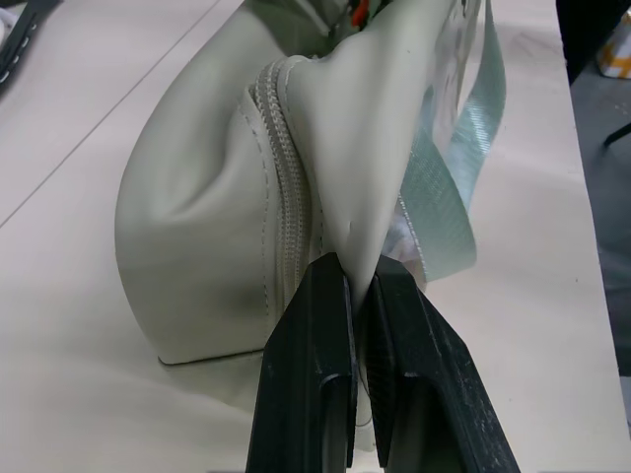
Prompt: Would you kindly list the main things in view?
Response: Gripper fingers, zippered pouch, teal strap, table, floor

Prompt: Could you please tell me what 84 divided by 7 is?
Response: It is 12.

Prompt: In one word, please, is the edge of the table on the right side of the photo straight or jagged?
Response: Straight

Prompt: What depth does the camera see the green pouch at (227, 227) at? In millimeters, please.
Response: 101 mm

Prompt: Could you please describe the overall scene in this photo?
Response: A black two-fingered gripper is pinching a pale grey-green zippered pouch over a light-coloured table. The pouch has a light teal strap, and a bit of something red or orange shows near its top. A darker floor is visible past the table's edge on the right.

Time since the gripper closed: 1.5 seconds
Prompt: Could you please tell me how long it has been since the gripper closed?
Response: 1.5 seconds

